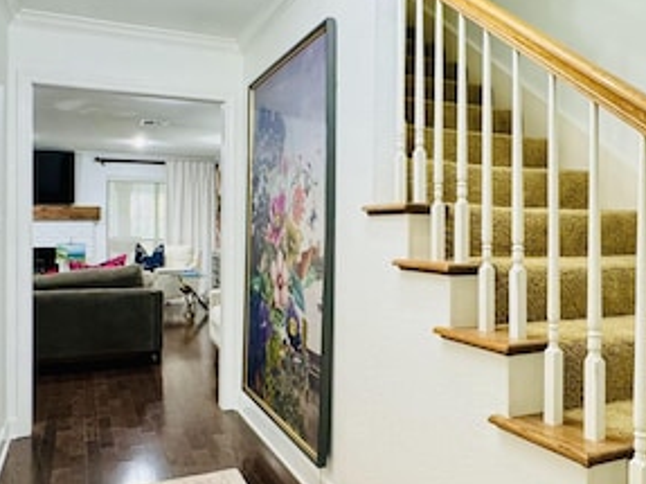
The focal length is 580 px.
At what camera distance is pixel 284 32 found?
9.82ft

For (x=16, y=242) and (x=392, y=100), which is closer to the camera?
(x=392, y=100)

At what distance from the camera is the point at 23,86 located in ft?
11.0

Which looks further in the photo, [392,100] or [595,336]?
[392,100]

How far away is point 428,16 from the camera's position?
3240 mm

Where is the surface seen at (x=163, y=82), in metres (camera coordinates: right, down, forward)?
(-0.99, -1.00, 3.63)

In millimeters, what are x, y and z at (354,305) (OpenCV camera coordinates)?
(131, 248, 2286)

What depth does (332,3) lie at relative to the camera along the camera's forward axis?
2.44m

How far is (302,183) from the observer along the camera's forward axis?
9.00 feet

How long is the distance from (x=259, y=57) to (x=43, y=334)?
9.44 ft

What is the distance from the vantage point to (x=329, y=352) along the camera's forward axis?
8.16 ft

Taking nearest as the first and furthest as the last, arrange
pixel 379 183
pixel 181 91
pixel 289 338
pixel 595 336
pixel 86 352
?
1. pixel 595 336
2. pixel 379 183
3. pixel 289 338
4. pixel 181 91
5. pixel 86 352

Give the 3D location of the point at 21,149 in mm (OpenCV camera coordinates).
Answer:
(-1720, -533, 3376)

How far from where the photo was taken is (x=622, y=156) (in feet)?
8.03

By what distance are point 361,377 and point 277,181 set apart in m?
1.23

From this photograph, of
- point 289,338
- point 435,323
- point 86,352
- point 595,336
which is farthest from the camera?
point 86,352

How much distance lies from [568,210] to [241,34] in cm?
233

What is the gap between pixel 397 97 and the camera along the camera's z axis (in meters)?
2.08

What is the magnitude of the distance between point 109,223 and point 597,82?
948 centimetres

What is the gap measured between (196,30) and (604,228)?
2651 millimetres

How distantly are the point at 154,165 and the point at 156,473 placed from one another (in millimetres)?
7855

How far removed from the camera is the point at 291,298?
114 inches

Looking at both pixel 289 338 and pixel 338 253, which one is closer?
pixel 338 253
